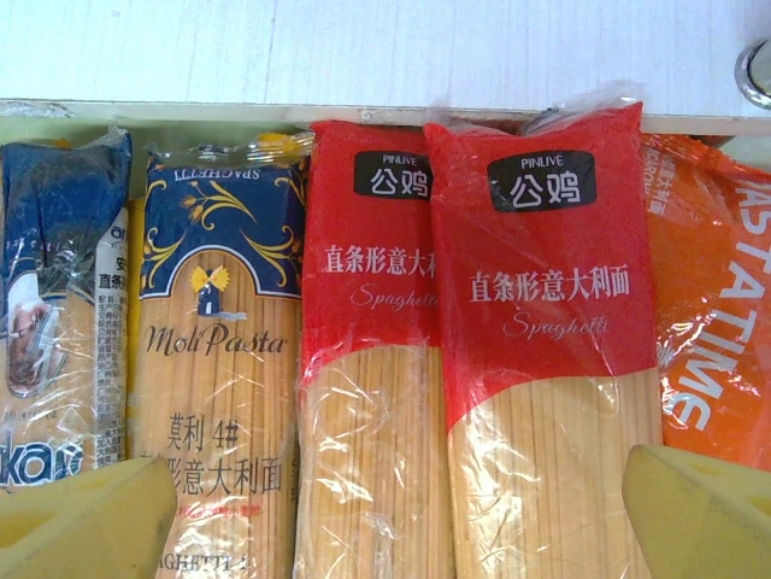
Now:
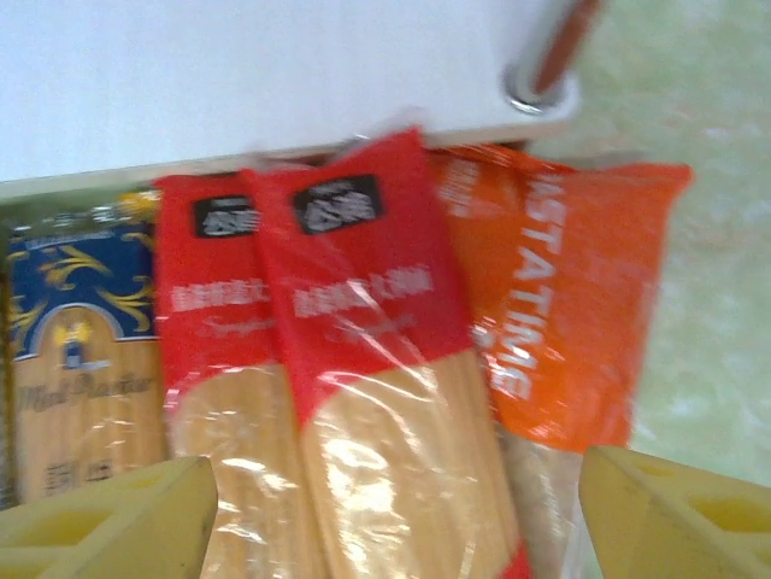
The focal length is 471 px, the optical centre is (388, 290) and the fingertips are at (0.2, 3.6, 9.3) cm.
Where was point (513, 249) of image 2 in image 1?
[719, 262]
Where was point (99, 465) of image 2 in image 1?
[227, 423]
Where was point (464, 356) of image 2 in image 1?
[649, 373]
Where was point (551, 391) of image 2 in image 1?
[736, 427]
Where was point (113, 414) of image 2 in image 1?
[246, 372]
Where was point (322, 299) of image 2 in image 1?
[503, 286]
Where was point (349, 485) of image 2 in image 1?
[498, 493]
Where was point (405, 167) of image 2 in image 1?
[622, 149]
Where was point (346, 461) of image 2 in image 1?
[500, 467]
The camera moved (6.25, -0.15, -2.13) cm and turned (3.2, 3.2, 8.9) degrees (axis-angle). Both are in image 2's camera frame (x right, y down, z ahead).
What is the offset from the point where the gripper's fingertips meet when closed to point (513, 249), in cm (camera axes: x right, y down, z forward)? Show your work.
In image 1: (719, 262)
Lens distortion: small
Corrected for the turn = (719, 262) rotated by (-3.2, -3.2, -8.9) degrees = (674, 242)
Shift in x = 674 - 513 = 161 px
Pixels from centre = 674 - 388 = 286 px
Depth = (focal length * move right - pixels from centre * move ahead) / shift = (471 * 6.25 - 286 * (-2.13)) / 161 = (2943.75 - (-609.18)) / 161 = 3552.93 / 161 = 22.1 cm
Right of the camera = (x - centre x) * depth / focal length = (513 - 388) * 22.1 / 471 = 5.9 cm
Down from the camera = (y - centre y) * depth / focal length = (249 - 290) * 22.1 / 471 = -1.9 cm
Offset = (right, down, depth) - fingertips = (5.9, -1.9, 22.1) - (0.2, 3.6, 9.3) = (5.7, -5.5, 12.8) cm
Between the fingers? no
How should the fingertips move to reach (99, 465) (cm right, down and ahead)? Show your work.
In image 1: (227, 423)
Lens distortion: small
Corrected for the turn = (227, 423) rotated by (-3.2, -3.2, -8.9) degrees = (219, 481)
Shift in x = 219 - 99 = 120 px
Pixels from centre = 219 - 388 = -169 px
Depth = (focal length * move right - pixels from centre * move ahead) / shift = (471 * 6.25 - (-169) * (-2.13)) / 120 = (2943.75 - 359.97) / 120 = 2583.78 / 120 = 21.5 cm
Right of the camera: about -13.4 cm
Down from the camera: about 8.1 cm
Offset = (right, down, depth) - fingertips = (-13.4, 8.1, 21.5) - (0.2, 3.6, 9.3) = (-13.6, 4.5, 12.2) cm
Between the fingers? no
